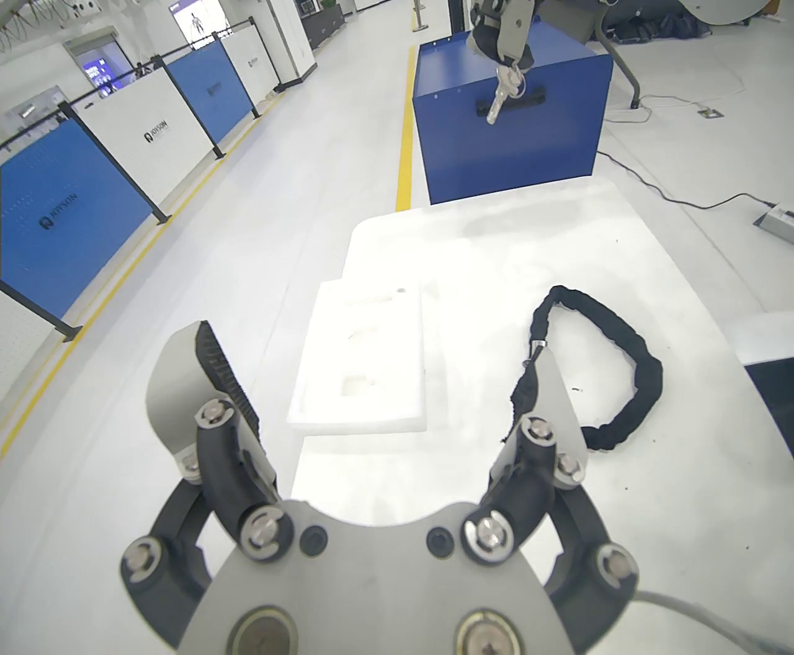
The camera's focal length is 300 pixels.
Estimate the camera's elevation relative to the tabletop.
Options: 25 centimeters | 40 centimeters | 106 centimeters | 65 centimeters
40 centimeters
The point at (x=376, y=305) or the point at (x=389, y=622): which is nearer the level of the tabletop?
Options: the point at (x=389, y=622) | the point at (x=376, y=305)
the point at (x=376, y=305)
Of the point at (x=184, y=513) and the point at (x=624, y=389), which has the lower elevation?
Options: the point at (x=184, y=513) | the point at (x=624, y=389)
the point at (x=624, y=389)
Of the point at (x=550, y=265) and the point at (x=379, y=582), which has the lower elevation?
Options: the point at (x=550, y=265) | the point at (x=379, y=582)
the point at (x=550, y=265)
